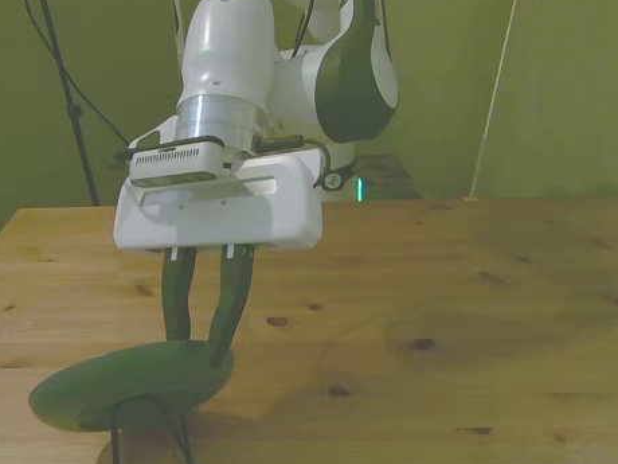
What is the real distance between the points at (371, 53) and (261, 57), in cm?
10.6
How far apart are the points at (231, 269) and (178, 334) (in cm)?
7.6
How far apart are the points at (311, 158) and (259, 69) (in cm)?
10.4
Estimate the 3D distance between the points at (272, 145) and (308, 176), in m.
0.054
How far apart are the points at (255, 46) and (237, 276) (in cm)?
20.6
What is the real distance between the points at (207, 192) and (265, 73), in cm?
12.3
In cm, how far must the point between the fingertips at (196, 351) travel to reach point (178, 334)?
2.4
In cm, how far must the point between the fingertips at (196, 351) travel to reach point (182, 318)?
3.4
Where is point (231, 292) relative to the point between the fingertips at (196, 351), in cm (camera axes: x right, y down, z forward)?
3.0, -5.1, -1.5
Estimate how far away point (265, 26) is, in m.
0.481
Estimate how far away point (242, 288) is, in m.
0.439
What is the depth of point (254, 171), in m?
0.436
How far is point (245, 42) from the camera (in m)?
0.463
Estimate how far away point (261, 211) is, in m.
0.423
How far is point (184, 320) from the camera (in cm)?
46.0
